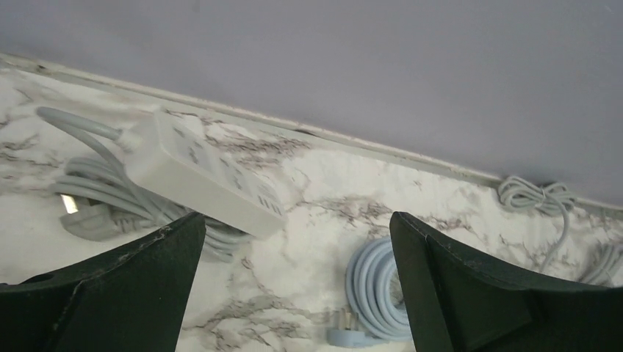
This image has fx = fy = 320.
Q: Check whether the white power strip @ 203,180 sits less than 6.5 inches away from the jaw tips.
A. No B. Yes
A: B
